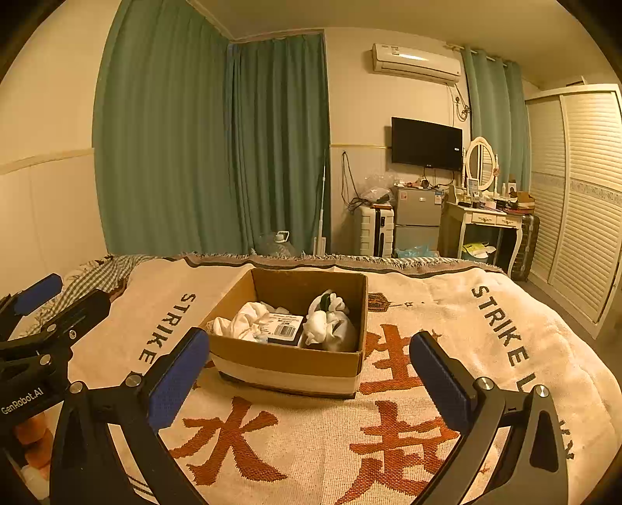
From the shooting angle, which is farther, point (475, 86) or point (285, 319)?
point (475, 86)

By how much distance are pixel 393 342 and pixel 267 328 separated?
0.226 m

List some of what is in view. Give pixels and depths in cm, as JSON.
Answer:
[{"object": "barcode", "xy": [285, 328], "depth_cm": 36.5}, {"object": "dressing table", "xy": [485, 221], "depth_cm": 162.7}, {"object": "bed stand green curtains", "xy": [218, 147], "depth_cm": 179.2}, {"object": "cream blanket", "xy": [388, 419], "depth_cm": 25.7}, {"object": "brown cardboard box", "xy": [287, 359], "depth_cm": 26.8}, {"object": "small fridge", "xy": [416, 217], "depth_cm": 176.4}]

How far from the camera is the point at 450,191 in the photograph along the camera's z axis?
1911mm

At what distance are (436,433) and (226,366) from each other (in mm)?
306

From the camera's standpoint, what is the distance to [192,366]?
0.086m

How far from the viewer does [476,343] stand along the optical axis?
0.354 meters

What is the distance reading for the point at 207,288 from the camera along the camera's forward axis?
22.61 inches

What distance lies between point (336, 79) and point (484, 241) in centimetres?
213.5

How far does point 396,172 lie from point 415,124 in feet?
1.657

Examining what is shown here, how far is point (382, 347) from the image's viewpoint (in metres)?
0.395

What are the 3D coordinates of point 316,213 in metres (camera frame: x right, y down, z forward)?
(0.055, -0.455, 2.267)

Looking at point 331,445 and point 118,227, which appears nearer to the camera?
point 331,445

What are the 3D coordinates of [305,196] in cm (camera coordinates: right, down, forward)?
(-5.3, -61.7, 224.9)

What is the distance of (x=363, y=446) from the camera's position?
0.224 meters

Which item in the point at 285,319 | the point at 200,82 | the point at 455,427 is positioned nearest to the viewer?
the point at 455,427

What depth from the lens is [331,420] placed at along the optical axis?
0.873 ft

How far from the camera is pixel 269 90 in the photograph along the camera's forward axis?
1878 mm
